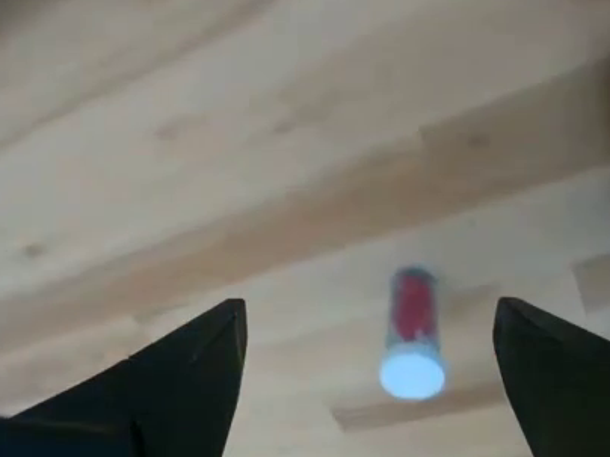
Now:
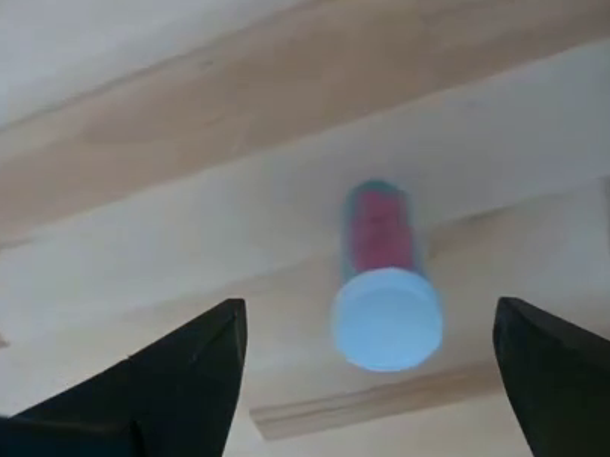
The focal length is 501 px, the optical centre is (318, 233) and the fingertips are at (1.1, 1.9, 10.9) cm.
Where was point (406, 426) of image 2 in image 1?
[440, 425]
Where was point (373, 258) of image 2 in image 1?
[406, 324]
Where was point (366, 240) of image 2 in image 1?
[402, 309]
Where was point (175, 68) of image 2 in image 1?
[278, 205]
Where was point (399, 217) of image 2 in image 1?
[423, 300]
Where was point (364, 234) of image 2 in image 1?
[401, 305]
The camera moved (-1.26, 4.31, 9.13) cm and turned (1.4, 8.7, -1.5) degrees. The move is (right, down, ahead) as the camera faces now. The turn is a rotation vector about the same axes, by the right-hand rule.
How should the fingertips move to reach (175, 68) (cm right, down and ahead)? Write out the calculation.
Match in image 1: (278, 205)
Lens distortion: small
Corrected for the turn = (278, 205) rotated by (-1.4, -8.7, 1.5) degrees = (201, 215)
Parallax in y = 215 − 68 = 147 px
Pixels from centre = 215 − 233 = -18 px
Depth = (focal length × move down − pixels from centre × move ahead) ÷ parallax = (501 × 4.31 − (-18) × 9.13) ÷ 147 = (2159.31 − (-164.34)) ÷ 147 = 2323.65 ÷ 147 = 15.8 cm
Right of the camera = (x − centre x) × depth ÷ focal length = (175 − 318) × 15.8 ÷ 501 = -4.5 cm
Down from the camera = (y − centre y) × depth ÷ focal length = (68 − 233) × 15.8 ÷ 501 = -5.2 cm
From the fingertips = (right, down, depth) − fingertips = (-4.5, -5.2, 15.8) − (1.1, 1.9, 10.9) = (-5.6, -7.1, 4.9) cm
Between the fingers? no
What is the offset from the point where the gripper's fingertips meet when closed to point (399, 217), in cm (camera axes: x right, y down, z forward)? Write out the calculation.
Match in image 1: (423, 300)
Lens distortion: small
Corrected for the turn = (423, 300) rotated by (-1.4, -8.7, 1.5) degrees = (344, 313)
Parallax in y = 313 − 217 = 96 px
Pixels from centre = 313 − 233 = 80 px
Depth = (focal length × move down − pixels from centre × move ahead) ÷ parallax = (501 × 4.31 − 80 × 9.13) ÷ 96 = (2159.31 − 730.4) ÷ 96 = 1428.91 ÷ 96 = 14.9 cm
Right of the camera = (x − centre x) × depth ÷ focal length = (399 − 318) × 14.9 ÷ 501 = 2.4 cm
Down from the camera = (y − centre y) × depth ÷ focal length = (217 − 233) × 14.9 ÷ 501 = -0.5 cm
From the fingertips = (right, down, depth) − fingertips = (2.4, -0.5, 14.9) − (1.1, 1.9, 10.9) = (1.3, -2.4, 4.0) cm
Between the fingers? no
